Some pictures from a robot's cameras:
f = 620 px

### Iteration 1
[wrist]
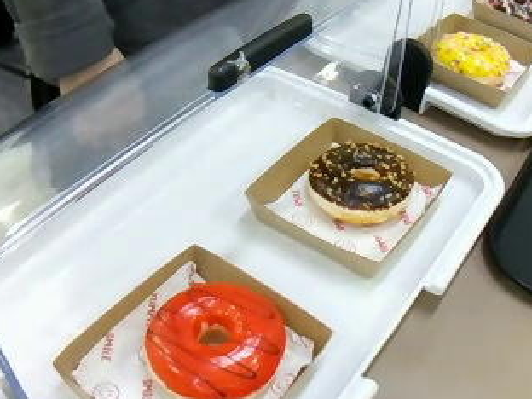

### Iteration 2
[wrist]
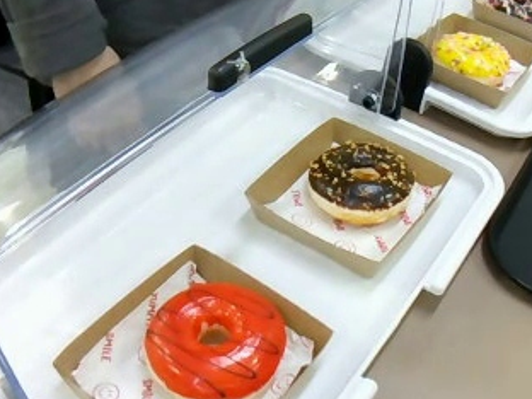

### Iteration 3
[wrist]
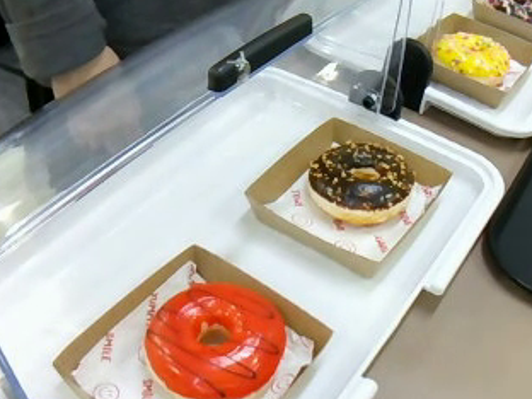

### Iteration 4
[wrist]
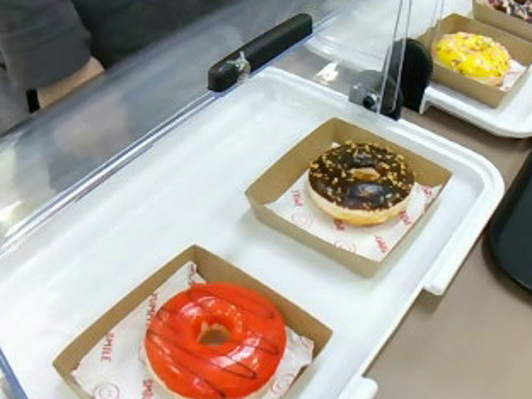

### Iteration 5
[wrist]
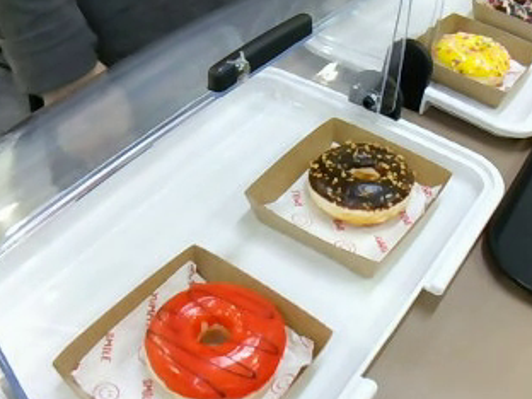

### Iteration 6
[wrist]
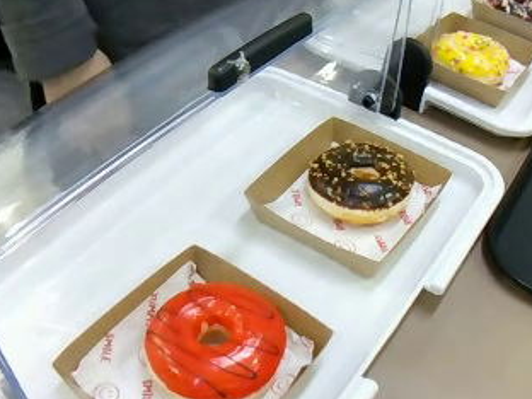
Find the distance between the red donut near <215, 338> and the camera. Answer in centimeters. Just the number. 40.7
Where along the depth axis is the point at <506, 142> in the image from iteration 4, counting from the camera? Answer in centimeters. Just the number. 63.7
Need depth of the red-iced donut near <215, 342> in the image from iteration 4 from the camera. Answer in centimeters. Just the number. 40.8
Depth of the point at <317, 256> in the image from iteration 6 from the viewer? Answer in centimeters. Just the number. 49.4
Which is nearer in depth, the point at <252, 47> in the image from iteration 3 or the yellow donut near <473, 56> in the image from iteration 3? point at <252, 47> in the image from iteration 3
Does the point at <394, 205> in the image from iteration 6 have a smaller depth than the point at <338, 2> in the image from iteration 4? no
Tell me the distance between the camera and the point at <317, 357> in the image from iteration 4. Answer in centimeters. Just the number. 41.9
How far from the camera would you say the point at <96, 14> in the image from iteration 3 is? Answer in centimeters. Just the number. 57.2
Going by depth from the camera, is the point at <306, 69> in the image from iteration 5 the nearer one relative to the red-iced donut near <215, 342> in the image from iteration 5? no
